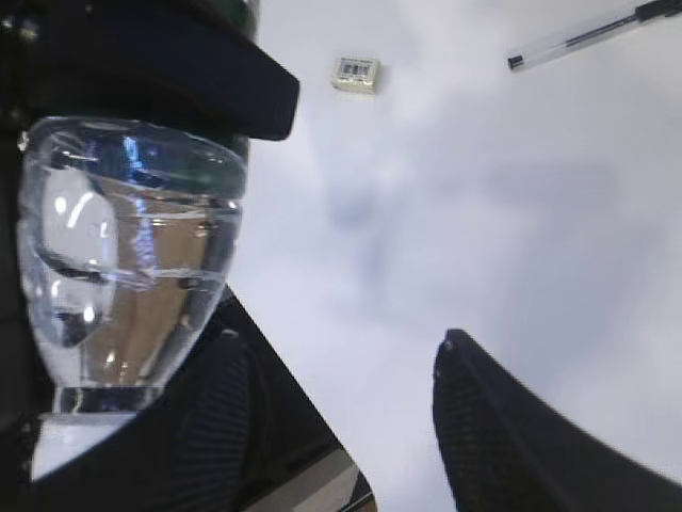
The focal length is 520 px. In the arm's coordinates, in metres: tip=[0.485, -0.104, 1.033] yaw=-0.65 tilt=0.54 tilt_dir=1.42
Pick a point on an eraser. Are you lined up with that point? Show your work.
Eraser: pixel (357, 73)
Going straight down, the gripper lands at: (430, 286)
Gap right in the picture ≈ -0.050 m
Gap up in the picture ≈ 0.154 m
Picture right, in the arm's axes = (cos(yaw), sin(yaw)) = (cos(-0.65), sin(-0.65)) = (0.796, -0.605)
Picture up, in the arm's axes = (-sin(yaw), cos(yaw)) = (0.605, 0.796)
Move = gap right × picture right + gap up × picture up = -0.050 × (0.796, -0.605) + 0.154 × (0.605, 0.796) = (0.053, 0.153) m
Goal = tip + move = (0.485, -0.104) + (0.053, 0.153) = (0.538, 0.049) m
Length of the move = √(0.053² + 0.153²) = 0.162 m
Lined up (within 0.02 m)? 0.162 ≥ 0.02, so no
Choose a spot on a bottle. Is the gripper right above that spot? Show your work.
Bottle: pixel (129, 257)
Going straight down, the gripper lands at: (430, 286)
Gap right in the picture ≈ -0.052 m
Gap up in the picture ≈ 0.021 m
Picture right, in the arm's axes = (cos(yaw), sin(yaw)) = (cos(-0.65), sin(-0.65)) = (0.796, -0.605)
Picture up, in the arm's axes = (-sin(yaw), cos(yaw)) = (0.605, 0.796)
Move = gap right × picture right + gap up × picture up = -0.052 × (0.796, -0.605) + 0.021 × (0.605, 0.796) = (-0.029, 0.048) m
Goal = tip + move = (0.485, -0.104) + (-0.029, 0.048) = (0.456, -0.056) m
Length of the move = √((-0.029)² + 0.048²) = 0.056 m
Lined up (within 0.02 m)? 0.056 ≥ 0.02, so no
